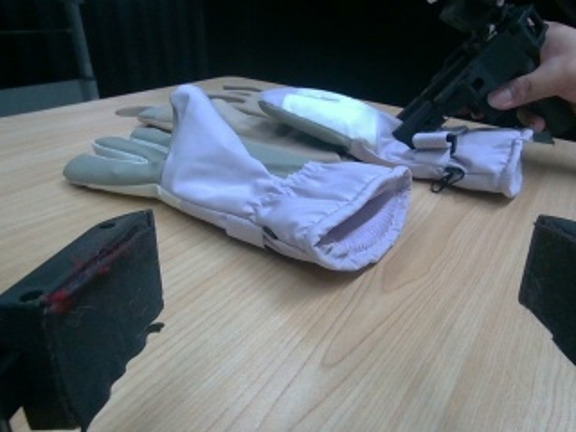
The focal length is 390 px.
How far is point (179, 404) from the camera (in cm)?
14.1
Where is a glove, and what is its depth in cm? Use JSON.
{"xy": [467, 157], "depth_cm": 29.7}
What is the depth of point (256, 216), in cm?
21.5
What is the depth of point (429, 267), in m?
0.22
